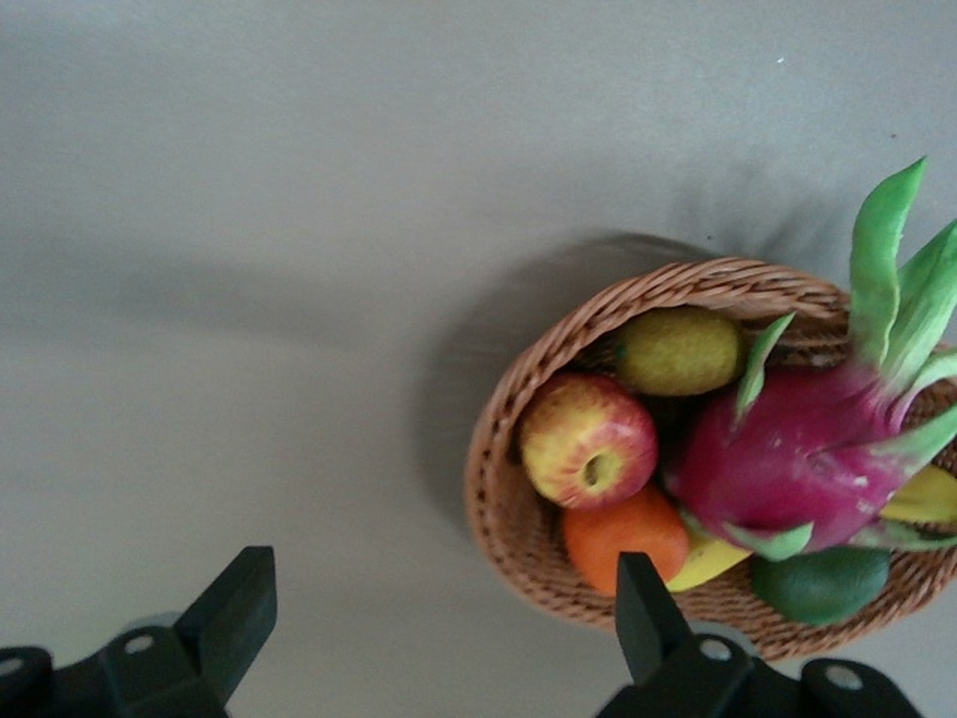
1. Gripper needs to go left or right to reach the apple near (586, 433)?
right
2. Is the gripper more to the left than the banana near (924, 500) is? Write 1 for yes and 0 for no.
1
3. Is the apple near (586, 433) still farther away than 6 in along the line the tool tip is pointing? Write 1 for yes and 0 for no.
0
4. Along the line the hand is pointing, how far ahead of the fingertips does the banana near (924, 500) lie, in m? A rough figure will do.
approx. 0.12 m
